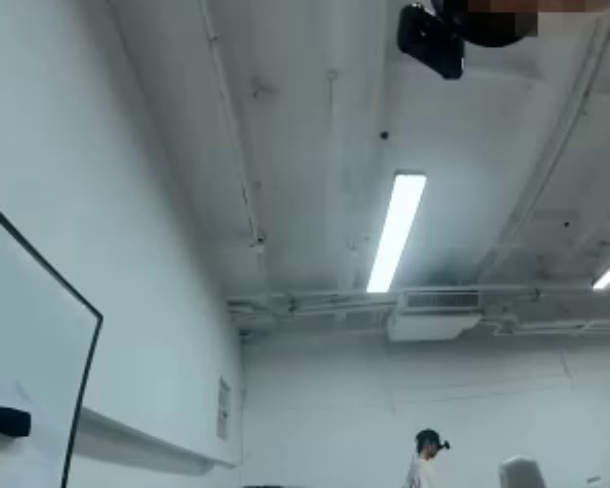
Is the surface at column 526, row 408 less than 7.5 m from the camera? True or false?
True.
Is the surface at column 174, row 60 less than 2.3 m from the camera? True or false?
True.
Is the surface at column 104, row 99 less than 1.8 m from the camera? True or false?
True.
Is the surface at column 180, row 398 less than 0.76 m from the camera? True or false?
False.
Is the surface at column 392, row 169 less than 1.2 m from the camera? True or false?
False.
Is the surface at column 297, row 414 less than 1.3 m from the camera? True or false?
False.
